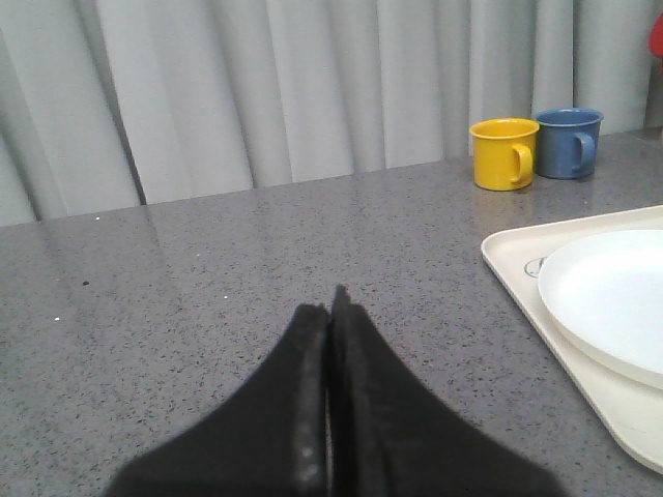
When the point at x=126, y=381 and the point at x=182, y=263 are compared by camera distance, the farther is the point at x=182, y=263.
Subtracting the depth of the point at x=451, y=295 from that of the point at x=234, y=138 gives twenty-six centimetres.
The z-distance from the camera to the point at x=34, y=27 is sixty-one centimetres.
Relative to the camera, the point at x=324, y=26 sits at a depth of sixty-four centimetres.
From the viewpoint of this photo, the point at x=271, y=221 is sixty-one centimetres away.
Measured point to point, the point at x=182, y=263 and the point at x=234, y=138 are twenty-two centimetres apart.
